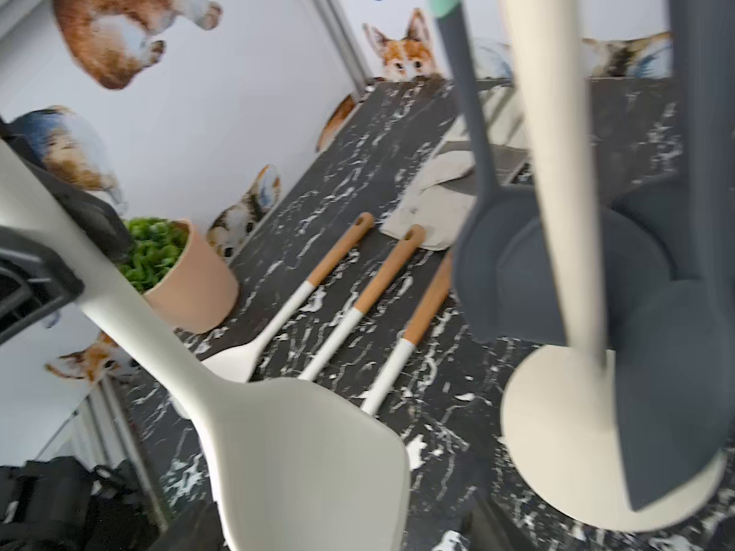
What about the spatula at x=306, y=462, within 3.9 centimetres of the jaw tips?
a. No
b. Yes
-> a
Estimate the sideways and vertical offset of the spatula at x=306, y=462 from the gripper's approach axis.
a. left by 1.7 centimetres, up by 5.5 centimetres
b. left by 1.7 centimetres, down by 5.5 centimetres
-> b
